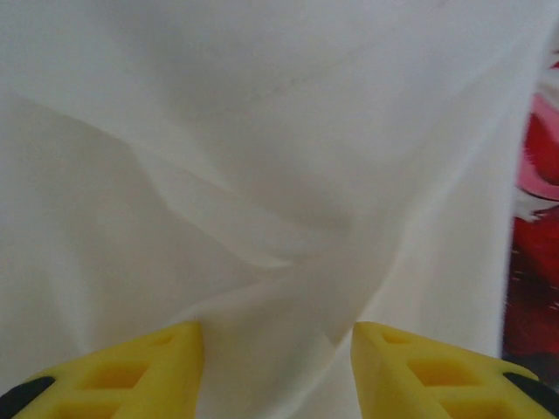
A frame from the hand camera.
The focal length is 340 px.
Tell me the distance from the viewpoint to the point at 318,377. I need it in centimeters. I'd estimate 10.1 centimeters.
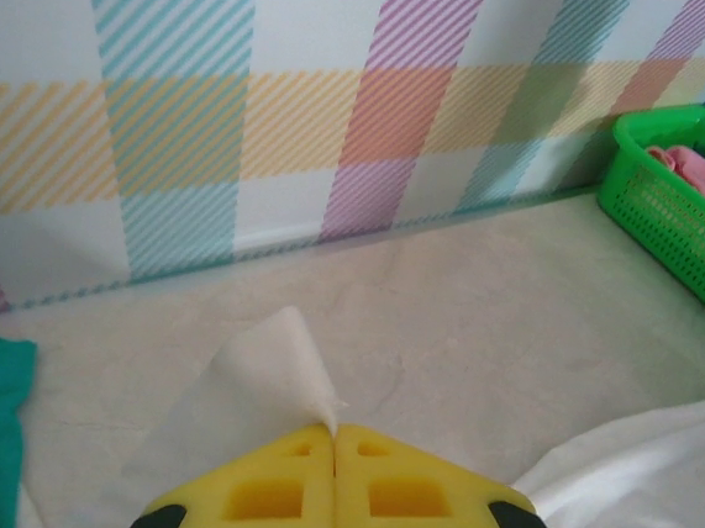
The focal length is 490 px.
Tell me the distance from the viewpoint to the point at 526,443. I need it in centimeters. I'd estimate 37.3 centimeters.
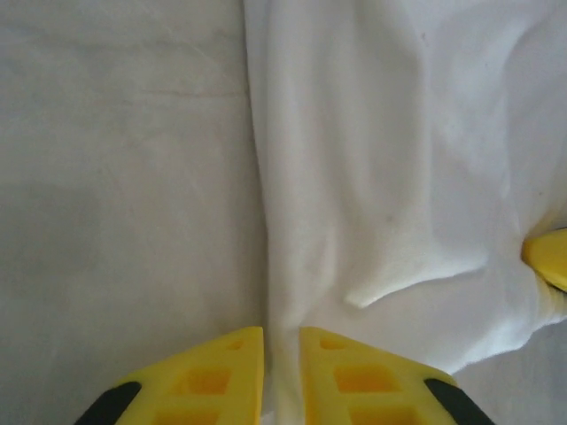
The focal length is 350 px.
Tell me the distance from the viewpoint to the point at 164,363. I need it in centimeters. I'd estimate 7.2 centimeters.
